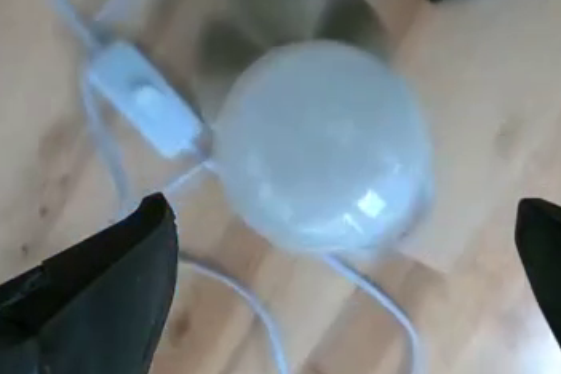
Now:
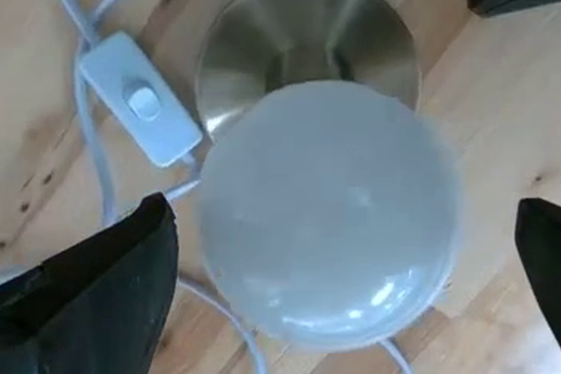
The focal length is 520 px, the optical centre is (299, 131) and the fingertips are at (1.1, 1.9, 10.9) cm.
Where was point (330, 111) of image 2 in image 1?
[312, 71]
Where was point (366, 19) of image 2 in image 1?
[338, 8]
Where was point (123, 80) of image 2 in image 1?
[128, 81]
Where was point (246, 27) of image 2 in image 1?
[234, 24]
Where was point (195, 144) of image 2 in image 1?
[197, 135]
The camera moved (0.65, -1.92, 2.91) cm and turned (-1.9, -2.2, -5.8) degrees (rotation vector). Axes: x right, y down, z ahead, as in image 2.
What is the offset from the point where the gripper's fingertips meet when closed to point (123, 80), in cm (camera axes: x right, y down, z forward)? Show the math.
Match in image 1: (128, 81)
Lens distortion: small
With the camera's turn undone = (128, 81) rotated by (1.9, 2.2, 5.8) degrees = (156, 48)
Parallax in x = 156 − 123 = 33 px
Pixels from centre = 156 − 299 = -143 px
Depth = (focal length × move right − pixels from centre × move ahead) / parallax = (520 × 0.65 − (-143) × 2.91) / 33 = (338 − (-416.13)) / 33 = 754.13 / 33 = 22.9 cm
Right of the camera = (x − centre x) × depth / focal length = (123 − 299) × 22.9 / 520 = -7.8 cm
Down from the camera = (y − centre y) × depth / focal length = (80 − 131) × 22.9 / 520 = -2.2 cm
From the fingertips = (right, down, depth) − fingertips = (-7.8, -2.2, 22.9) − (1.1, 1.9, 10.9) = (-8.9, -4.1, 12.0) cm
Between the fingers? no
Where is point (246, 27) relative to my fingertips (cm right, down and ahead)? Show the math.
Match in image 1: (234, 24)
Lens distortion: small
With the camera's turn undone = (234, 24) rotated by (1.9, 2.2, 5.8) degrees = (266, 1)
Parallax in y = 1 − 27 = -26 px
Pixels from centre = 1 − 131 = -130 px
Depth = (focal length × move down − pixels from centre × move ahead) / parallax = (520 × (-1.92) − (-130) × 2.91) / (-26) = (-998.4 − (-378.3)) / (-26) = -620.1 / (-26) = 23.9 cm
Right of the camera = (x − centre x) × depth / focal length = (246 − 299) × 23.9 / 520 = -2.4 cm
Down from the camera = (y − centre y) × depth / focal length = (27 − 131) × 23.9 / 520 = -4.8 cm
From the fingertips = (right, down, depth) − fingertips = (-2.4, -4.8, 23.9) − (1.1, 1.9, 10.9) = (-3.5, -6.7, 13.0) cm
Between the fingers? no
